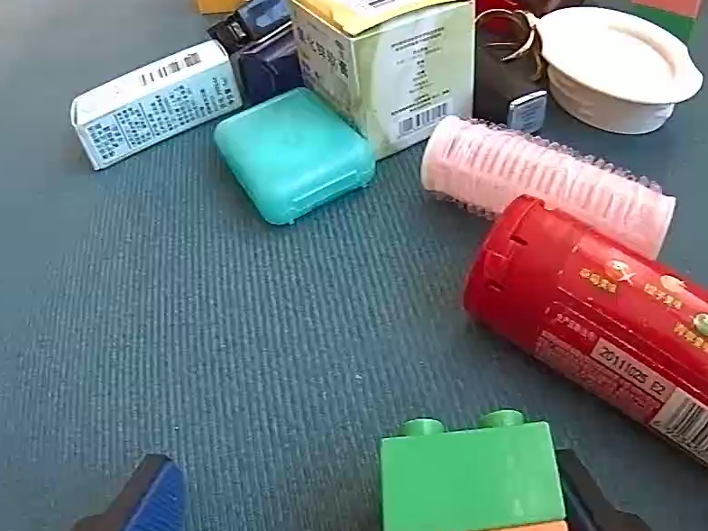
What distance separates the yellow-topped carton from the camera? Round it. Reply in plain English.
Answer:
From where the picture was taken, the yellow-topped carton is about 14 cm away.
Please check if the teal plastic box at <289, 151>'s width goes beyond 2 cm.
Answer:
Yes
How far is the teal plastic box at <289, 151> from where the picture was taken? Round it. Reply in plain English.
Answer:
The camera sees the teal plastic box at <289, 151> at a depth of 17 cm.
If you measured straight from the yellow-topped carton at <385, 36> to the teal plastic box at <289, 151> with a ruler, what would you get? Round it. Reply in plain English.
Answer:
A string stretched from the yellow-topped carton at <385, 36> to the teal plastic box at <289, 151> would measure 5 cm.
